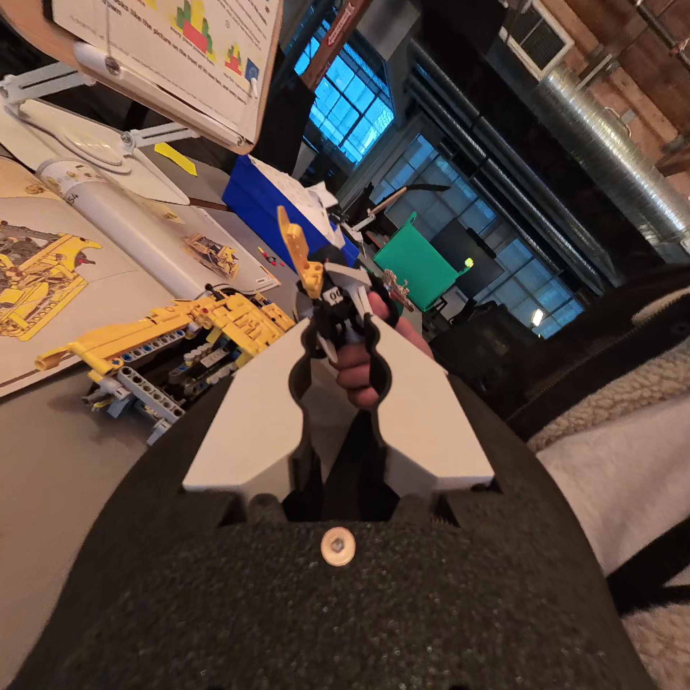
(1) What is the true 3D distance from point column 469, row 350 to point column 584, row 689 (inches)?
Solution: 58.2in
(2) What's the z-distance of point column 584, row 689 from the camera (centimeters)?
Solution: 3.7cm
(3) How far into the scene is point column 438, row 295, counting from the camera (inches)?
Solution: 59.6in
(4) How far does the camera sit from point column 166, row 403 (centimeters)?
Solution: 18.6cm
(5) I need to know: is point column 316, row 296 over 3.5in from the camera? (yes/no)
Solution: Yes
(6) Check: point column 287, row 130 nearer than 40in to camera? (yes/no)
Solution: No
